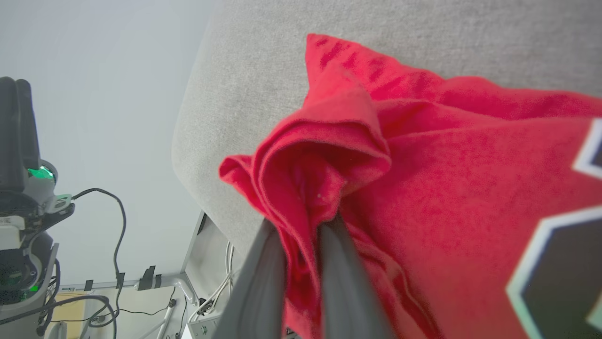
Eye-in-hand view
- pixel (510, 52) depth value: 0.099m
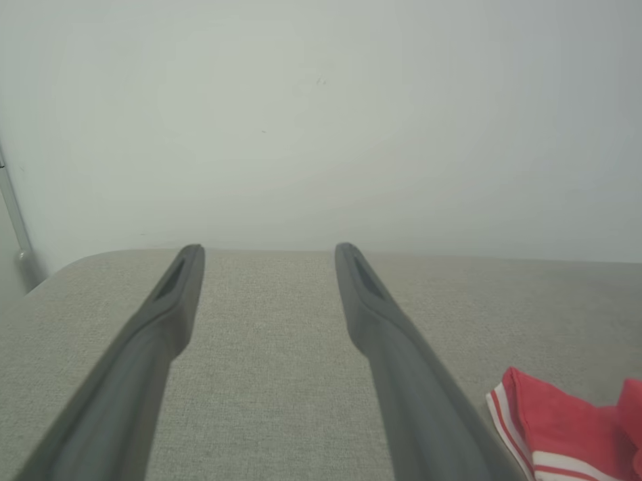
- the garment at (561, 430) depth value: 0.244m
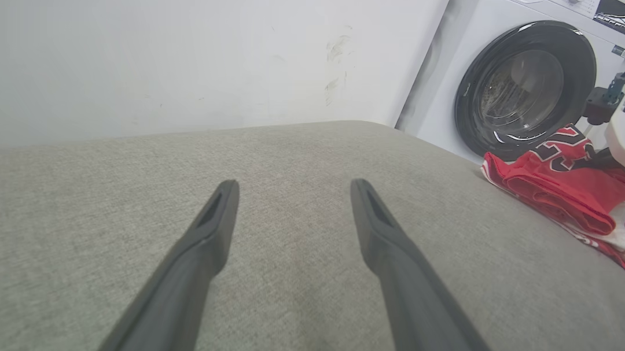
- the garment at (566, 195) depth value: 0.330m
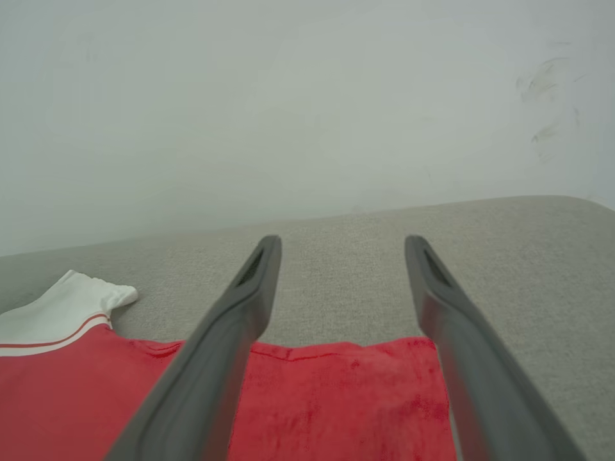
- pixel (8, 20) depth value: 0.526m
